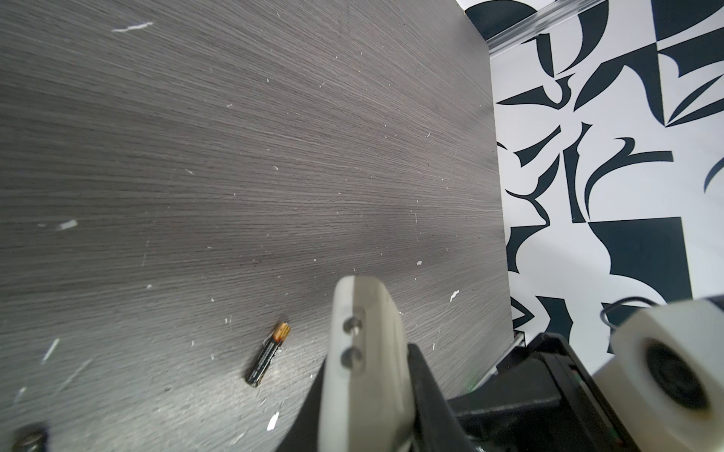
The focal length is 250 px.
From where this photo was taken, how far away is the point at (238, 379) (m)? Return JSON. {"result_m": 0.181}
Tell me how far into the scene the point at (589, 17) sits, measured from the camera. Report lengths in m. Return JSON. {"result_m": 0.574}
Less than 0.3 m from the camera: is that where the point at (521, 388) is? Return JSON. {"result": true}
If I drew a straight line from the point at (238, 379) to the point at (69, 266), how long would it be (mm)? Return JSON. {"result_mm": 116}
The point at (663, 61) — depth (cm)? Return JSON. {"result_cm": 49.5}
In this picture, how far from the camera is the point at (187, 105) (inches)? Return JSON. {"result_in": 6.8}
